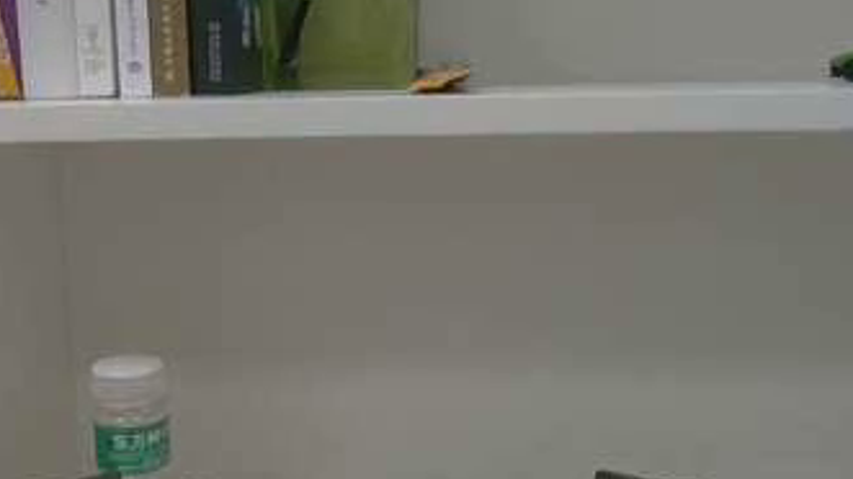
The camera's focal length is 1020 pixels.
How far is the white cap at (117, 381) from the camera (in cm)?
53.0
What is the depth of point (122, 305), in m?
0.747
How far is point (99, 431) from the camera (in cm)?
54.1
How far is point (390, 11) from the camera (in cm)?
56.9
